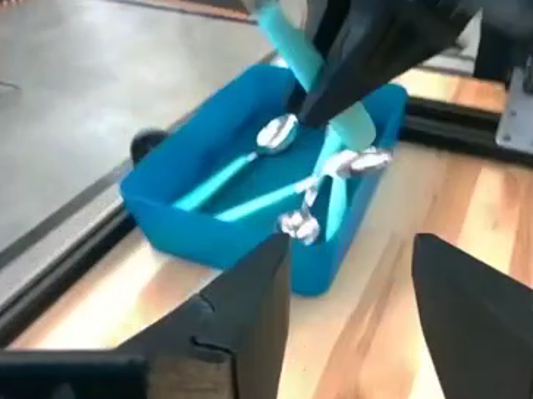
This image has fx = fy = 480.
measured fingertip distance to the blue bin at (212,241): 27.1 cm
the silver spoon at (278,134) sideways correction: left 4.6 cm
sideways alignment to the teal handle at (198,195): left 11.5 cm
